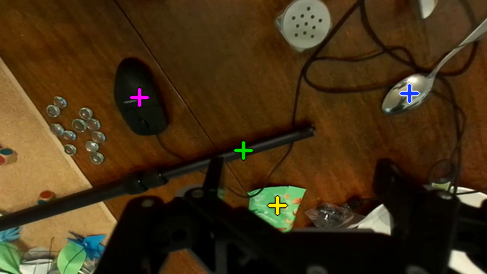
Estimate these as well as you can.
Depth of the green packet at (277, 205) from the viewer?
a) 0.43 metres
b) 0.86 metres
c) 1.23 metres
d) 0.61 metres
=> a
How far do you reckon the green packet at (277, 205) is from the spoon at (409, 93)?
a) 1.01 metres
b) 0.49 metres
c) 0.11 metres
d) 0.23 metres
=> d
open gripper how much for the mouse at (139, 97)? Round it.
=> 0.06 metres
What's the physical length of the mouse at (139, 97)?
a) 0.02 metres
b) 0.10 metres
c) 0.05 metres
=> b
